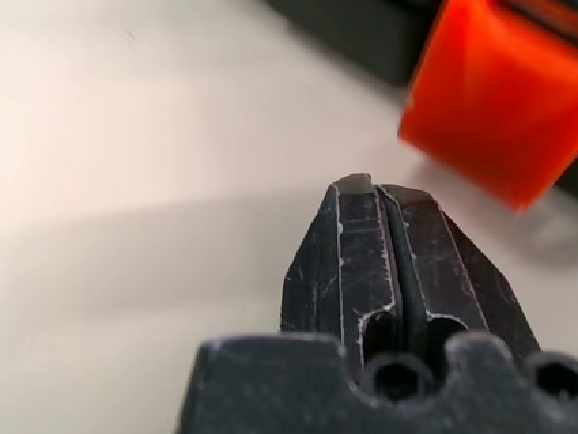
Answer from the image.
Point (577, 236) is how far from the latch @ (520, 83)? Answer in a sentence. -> The real-world distance between the latch @ (520, 83) and point (577, 236) is approximately 4.2 cm.
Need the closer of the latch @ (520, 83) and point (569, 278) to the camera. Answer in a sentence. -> In the comparison between the latch @ (520, 83) and point (569, 278), the closer to the camera is the latch @ (520, 83).
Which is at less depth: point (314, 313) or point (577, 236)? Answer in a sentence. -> Looking at point (314, 313) and point (577, 236), what sits nearer the lens is point (314, 313).
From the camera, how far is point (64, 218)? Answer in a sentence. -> The distance between the camera and point (64, 218) comes out to 10.3 cm.
